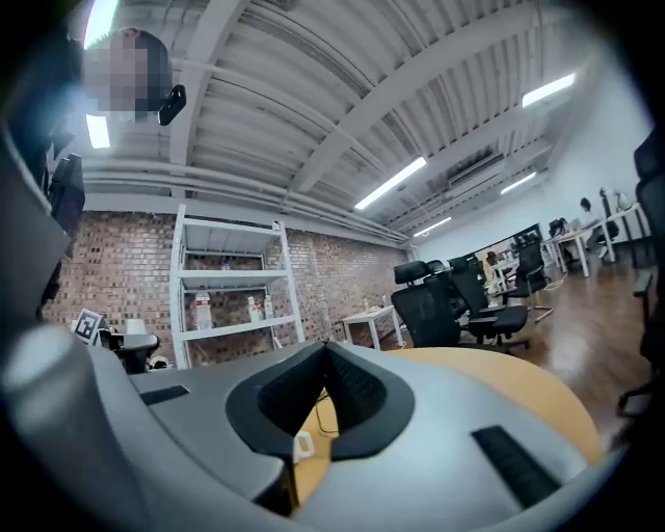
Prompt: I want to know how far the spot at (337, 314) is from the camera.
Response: 236.5 centimetres

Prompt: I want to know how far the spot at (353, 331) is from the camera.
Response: 244.9 centimetres

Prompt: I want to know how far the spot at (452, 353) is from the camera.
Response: 44.6 centimetres

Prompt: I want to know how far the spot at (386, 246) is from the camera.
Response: 424.4 centimetres

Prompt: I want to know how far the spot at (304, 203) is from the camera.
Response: 225.5 centimetres

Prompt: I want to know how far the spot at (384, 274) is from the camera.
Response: 370.3 centimetres

